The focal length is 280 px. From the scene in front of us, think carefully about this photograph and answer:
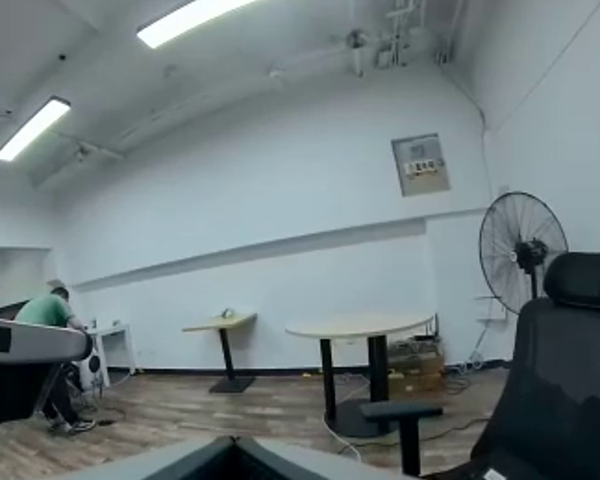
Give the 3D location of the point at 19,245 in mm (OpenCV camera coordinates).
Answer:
(-3851, -136, 2738)

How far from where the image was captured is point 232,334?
9.397 feet

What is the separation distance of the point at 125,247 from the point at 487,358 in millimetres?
4269

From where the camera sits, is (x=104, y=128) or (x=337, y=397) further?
(x=104, y=128)

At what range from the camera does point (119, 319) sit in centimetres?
318.2

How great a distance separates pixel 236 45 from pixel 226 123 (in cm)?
85.2

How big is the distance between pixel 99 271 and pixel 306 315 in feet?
9.60

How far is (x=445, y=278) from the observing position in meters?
2.53

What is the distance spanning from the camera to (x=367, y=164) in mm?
2739

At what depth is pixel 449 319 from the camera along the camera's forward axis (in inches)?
97.31

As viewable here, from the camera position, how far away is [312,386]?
93.76 inches

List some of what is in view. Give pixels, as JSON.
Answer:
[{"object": "small white tag", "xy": [491, 477]}]

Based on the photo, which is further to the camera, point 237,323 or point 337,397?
point 237,323

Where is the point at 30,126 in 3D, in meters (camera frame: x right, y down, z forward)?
(-2.294, -1.173, 1.781)

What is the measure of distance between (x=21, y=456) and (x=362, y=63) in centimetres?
471.9

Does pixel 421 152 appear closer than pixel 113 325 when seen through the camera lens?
Yes

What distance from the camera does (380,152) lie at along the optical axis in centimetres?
272.4

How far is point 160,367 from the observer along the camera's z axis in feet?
9.82
